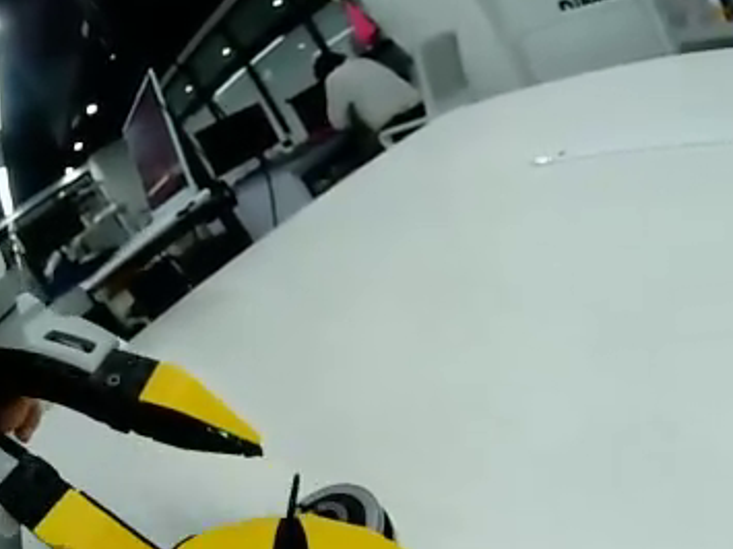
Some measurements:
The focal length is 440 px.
Operator: Less than 60 cm from the camera: is that where the point at (525, 44) is? (yes/no)
Robot: no
Operator: Along the viewing direction, how far away is the point at (3, 292)? No need to be exact.
Robot: 13 cm
Operator: Is the point at (316, 116) more distant from the camera than 500 cm? (yes/no)
Robot: no
Operator: What distance separates the point at (1, 306) from the camera? No need to be exact.
Robot: 14 cm
Operator: From this vantage point, how far off is the point at (643, 360)? No need to be exact.
Robot: 16 cm
Operator: Need depth of the point at (323, 455) from the camera. No need to be exact.
Robot: 20 cm
Operator: Is the gap between the camera and the point at (521, 73) smaller than 100 cm? (yes/no)
Robot: no
